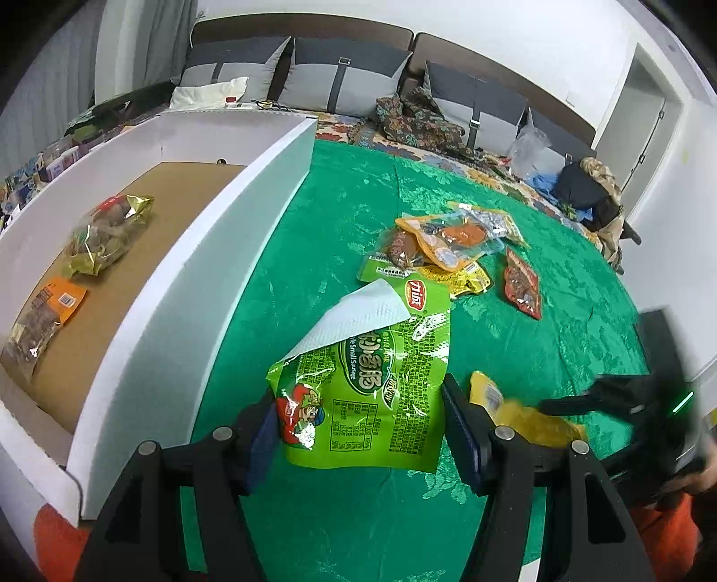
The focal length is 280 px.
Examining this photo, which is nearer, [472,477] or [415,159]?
[472,477]

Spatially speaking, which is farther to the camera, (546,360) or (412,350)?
(546,360)

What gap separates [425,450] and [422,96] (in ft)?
4.677

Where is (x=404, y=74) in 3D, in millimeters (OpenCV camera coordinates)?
(210, -1165, 1007)

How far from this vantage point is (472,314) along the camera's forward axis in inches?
11.46

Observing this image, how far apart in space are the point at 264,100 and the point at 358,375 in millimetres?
1448

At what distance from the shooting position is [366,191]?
16.35 inches

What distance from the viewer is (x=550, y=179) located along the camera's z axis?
3.719 ft

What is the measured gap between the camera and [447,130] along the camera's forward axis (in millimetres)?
895

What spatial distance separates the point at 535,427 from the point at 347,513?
7.49 inches

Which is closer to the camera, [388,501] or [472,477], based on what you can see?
[472,477]

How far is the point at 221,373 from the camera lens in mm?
187

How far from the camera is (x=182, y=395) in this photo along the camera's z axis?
0.449 feet

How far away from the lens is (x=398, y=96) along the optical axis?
106.0 cm

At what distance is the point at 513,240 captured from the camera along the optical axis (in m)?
0.420

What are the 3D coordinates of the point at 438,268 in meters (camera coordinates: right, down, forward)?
(0.089, -0.046, 0.310)

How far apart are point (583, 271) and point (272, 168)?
2.095 ft

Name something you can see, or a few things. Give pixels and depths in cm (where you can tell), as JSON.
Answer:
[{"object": "bright green plastic sausage bag", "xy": [372, 385], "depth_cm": 9.8}, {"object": "green patterned tablecloth", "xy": [516, 348], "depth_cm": 27.4}, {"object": "brown floor", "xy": [166, 216], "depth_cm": 27.2}, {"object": "gold-and-clear crinkly bag", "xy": [105, 235]}, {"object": "flat orange-labelled pouch", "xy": [43, 316]}]
